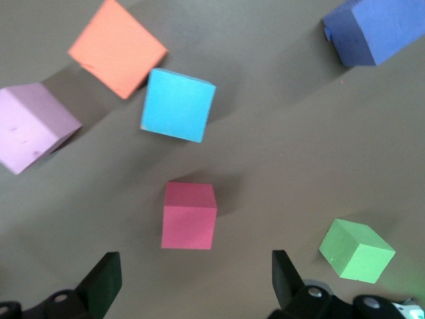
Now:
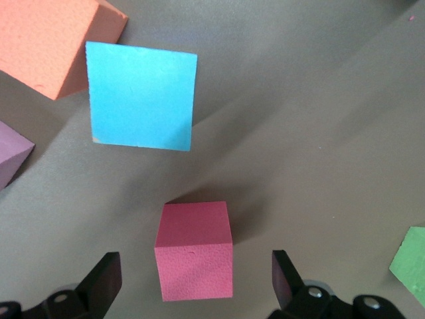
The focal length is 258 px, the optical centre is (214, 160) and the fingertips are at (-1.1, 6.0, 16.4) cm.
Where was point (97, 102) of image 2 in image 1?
[149, 104]
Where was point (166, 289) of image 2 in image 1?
[166, 238]
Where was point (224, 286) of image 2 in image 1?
[206, 240]
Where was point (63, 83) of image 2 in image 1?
[132, 90]
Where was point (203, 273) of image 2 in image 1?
[194, 228]
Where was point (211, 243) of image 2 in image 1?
[203, 207]
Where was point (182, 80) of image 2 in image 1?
[203, 99]
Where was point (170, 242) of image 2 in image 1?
[174, 204]
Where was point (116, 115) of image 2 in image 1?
[159, 114]
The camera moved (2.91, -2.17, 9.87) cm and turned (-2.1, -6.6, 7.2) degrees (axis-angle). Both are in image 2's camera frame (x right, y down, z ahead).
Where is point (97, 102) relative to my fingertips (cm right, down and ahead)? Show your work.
In image 1: (149, 104)
Lens distortion: small
With the camera's turn undone = (149, 104) rotated by (2.1, 6.6, -7.2) degrees = (172, 102)
Disparity in x = 172 − 97 = 75 px
Pixels from centre = 172 − 214 = -42 px
Depth = (focal length × move right − pixels from centre × move ahead) / disparity = (258 × 2.91 − (-42) × 9.87) / 75 = (750.78 − (-414.54)) / 75 = 1165.32 / 75 = 15.5 cm
Right of the camera = (x − centre x) × depth / focal length = (97 − 214) × 15.5 / 258 = -7.0 cm
Down from the camera = (y − centre y) × depth / focal length = (102 − 160) × 15.5 / 258 = -3.5 cm
Offset = (right, down, depth) − fingertips = (-7.0, -3.5, 15.5) − (-1.1, 6.0, 16.4) = (-5.9, -9.5, -0.9) cm
If I closed now, would that point be between the fingertips? no
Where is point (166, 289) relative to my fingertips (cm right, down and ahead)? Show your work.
In image 1: (166, 238)
Lens distortion: small
With the camera's turn undone = (166, 238) rotated by (2.1, 6.6, -7.2) degrees = (206, 230)
Disparity in y = 230 − 289 = -59 px
Pixels from centre = 230 − 160 = 70 px
Depth = (focal length × move down − pixels from centre × move ahead) / disparity = (258 × (-2.17) − 70 × 9.87) / (-59) = (-559.86 − 690.9) / (-59) = -1250.76 / (-59) = 21.2 cm
Right of the camera = (x − centre x) × depth / focal length = (166 − 214) × 21.2 / 258 = -3.9 cm
Down from the camera = (y − centre y) × depth / focal length = (289 − 160) × 21.2 / 258 = 10.6 cm
Offset = (right, down, depth) − fingertips = (-3.9, 10.6, 21.2) − (-1.1, 6.0, 16.4) = (-2.8, 4.6, 4.8) cm
If I closed now, would that point be between the fingertips? no
